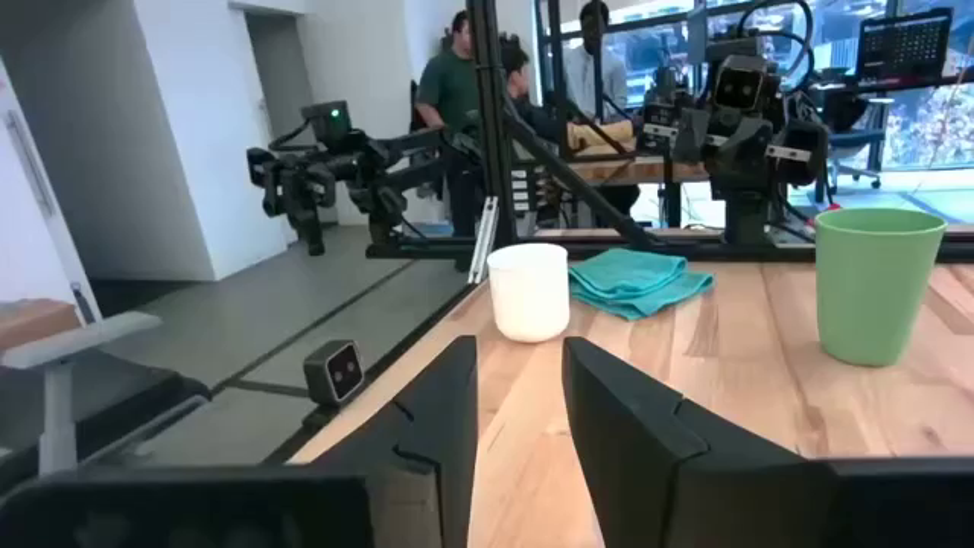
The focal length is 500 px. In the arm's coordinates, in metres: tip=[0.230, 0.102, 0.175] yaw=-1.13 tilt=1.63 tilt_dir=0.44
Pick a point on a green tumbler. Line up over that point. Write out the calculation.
Green tumbler: pixel (877, 244)
Going straight down, the gripper lands: below the picture
Gap right in the picture: about 0.286 m
Gap up in the picture: about 0.271 m
Picture right, in the arm's axes = (cos(yaw), sin(yaw)) = (cos(-1.13), sin(-1.13)) = (0.427, -0.904)
Picture up, in the arm's axes = (-sin(yaw), cos(yaw)) = (0.904, 0.427)
Move = gap right * picture right + gap up * picture up = 0.286 * (0.427, -0.904) + 0.271 * (0.904, 0.427) = (0.367, -0.143) m
Target = tip + move = (0.230, 0.102) + (0.367, -0.143) = (0.597, -0.041) m
Length of the move = sqrt(0.367^2 + (-0.143)^2) = 0.394 m
Lined up already (within 0.02 m)? 0.394 >= 0.02, so no
